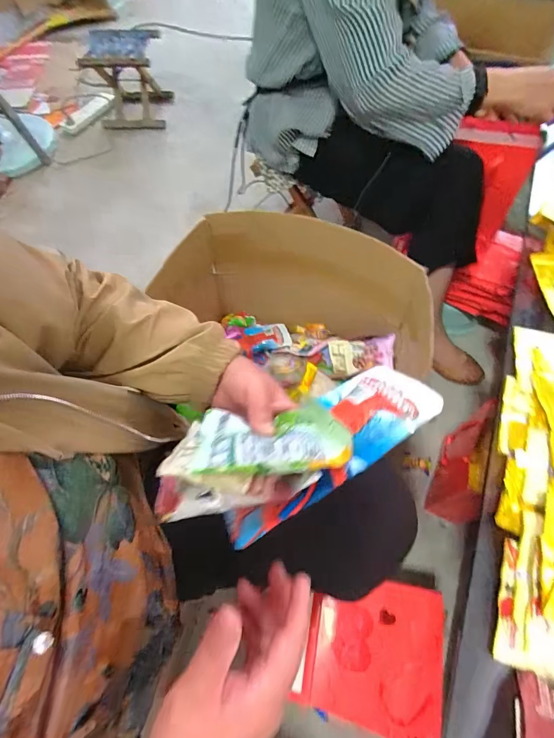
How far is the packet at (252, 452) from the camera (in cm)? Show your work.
Endpoints: (164, 462), (352, 444)
Physical size ≈ 15.9 cm
Apparent size = √((352 - 164)² + (462 - 444)²) = 189 px
Focal length ≈ 370 px
Depth = focal length · physical size / apparent size = 370 · 15.9 / 189 = 31.1 cm
